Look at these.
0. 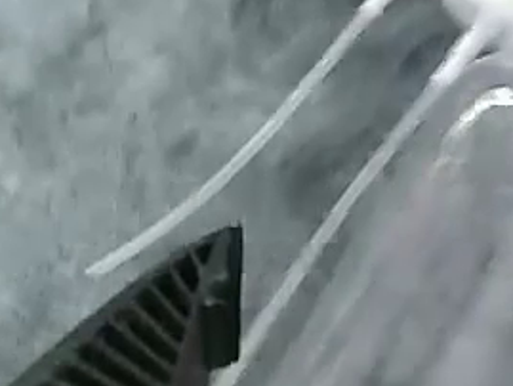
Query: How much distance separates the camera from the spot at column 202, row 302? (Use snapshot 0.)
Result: 119 mm
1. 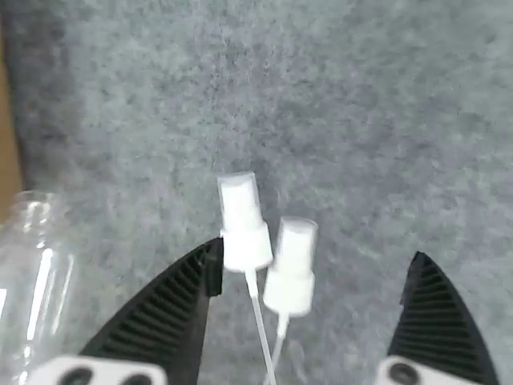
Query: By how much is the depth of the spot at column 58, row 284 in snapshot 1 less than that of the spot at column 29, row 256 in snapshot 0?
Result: 38 mm
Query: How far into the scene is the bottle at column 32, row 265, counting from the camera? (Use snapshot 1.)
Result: 178 mm
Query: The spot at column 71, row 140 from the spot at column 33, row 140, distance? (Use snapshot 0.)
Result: 10 mm
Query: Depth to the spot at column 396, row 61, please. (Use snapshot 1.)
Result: 169 mm
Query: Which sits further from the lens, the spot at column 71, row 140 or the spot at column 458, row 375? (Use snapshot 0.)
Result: The spot at column 71, row 140
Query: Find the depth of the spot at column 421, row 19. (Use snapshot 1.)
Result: 166 mm
